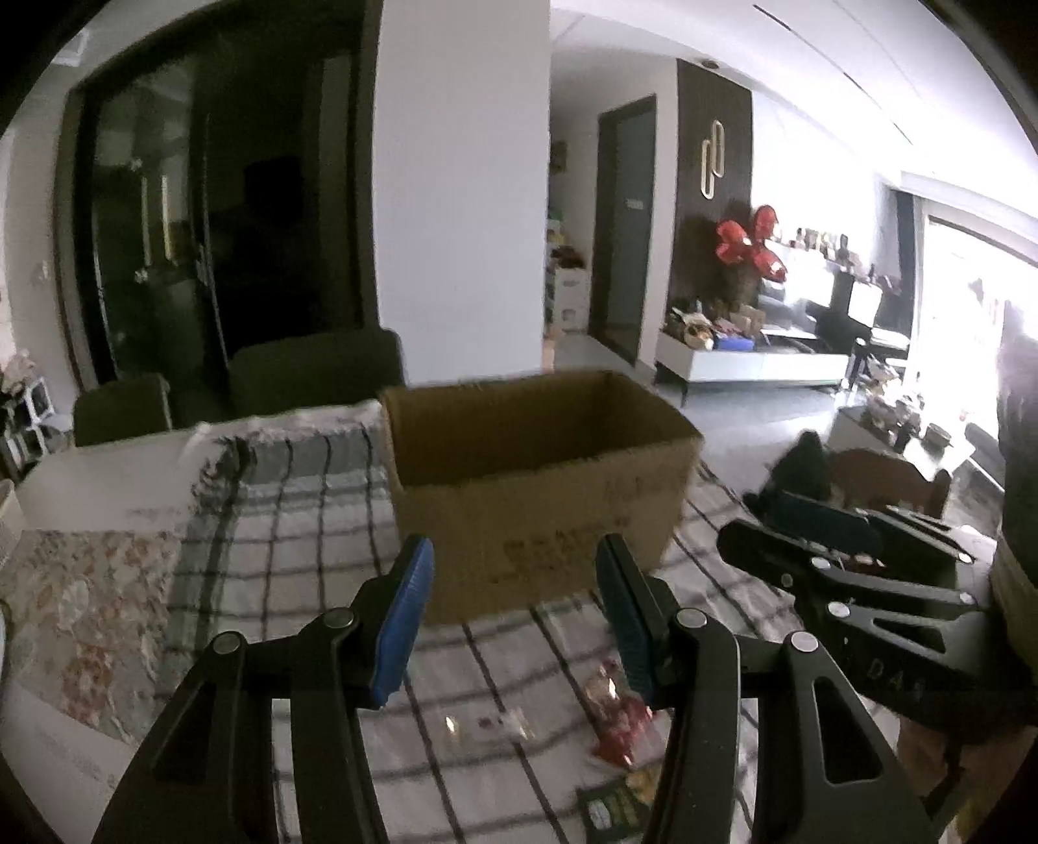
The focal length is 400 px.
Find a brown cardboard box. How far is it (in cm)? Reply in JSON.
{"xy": [513, 476], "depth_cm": 23.5}
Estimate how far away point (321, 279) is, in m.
1.313
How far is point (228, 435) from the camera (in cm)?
54.7
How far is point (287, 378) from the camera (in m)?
0.646
